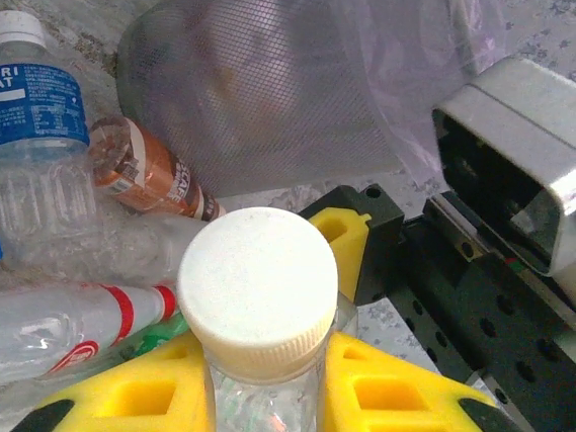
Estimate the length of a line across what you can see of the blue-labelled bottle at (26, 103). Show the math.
True span ≈ 15.8 cm
Opposite edges: (8, 11), (57, 257)
Span in pixels = √((57 − 8)² + (257 − 11)²) = 251 px
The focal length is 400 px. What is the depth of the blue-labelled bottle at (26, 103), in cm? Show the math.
Distance from the camera = focal length × true span / span in pixels = 400 × 15.8 / 251 = 25.2 cm
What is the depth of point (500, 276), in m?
0.127
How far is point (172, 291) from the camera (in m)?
0.343
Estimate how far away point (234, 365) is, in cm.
7.5
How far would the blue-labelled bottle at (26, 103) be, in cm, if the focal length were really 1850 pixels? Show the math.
Distance from the camera = focal length × true span / span in pixels = 1850 × 15.8 / 251 = 116.5 cm
